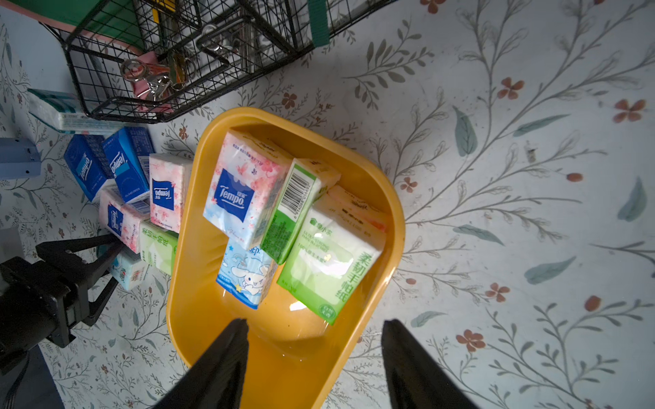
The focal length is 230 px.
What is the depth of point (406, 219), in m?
0.201
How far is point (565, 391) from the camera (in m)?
0.181
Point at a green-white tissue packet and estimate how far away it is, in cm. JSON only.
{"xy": [337, 247], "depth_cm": 15.3}
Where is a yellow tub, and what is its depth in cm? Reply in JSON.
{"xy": [299, 352], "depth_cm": 25.8}
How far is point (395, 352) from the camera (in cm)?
8.4
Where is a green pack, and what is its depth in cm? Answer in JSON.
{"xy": [312, 176], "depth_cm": 16.1}
